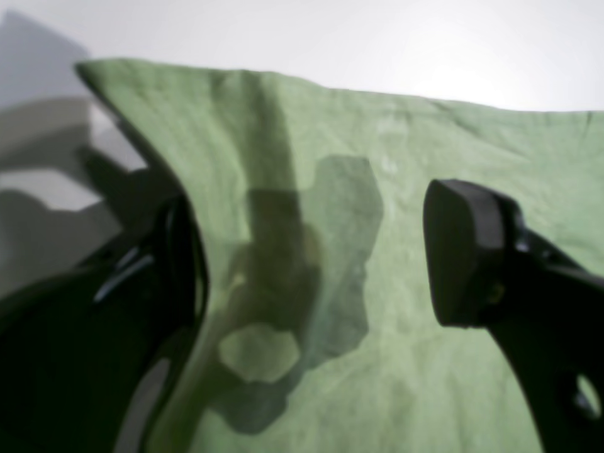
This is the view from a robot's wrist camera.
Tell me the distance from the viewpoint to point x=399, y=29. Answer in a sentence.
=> Point x=399, y=29 sits about 15.3 centimetres away.
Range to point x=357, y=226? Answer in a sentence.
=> That's 14.3 centimetres.
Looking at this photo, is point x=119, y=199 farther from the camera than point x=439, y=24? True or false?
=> False
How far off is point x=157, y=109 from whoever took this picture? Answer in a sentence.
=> It's 11.9 centimetres away.
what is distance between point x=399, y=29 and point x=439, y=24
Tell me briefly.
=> ~2.5 centimetres
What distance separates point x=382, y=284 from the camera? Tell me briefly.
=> About 14.6 centimetres.
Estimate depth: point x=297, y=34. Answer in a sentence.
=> That's 13.7 centimetres.
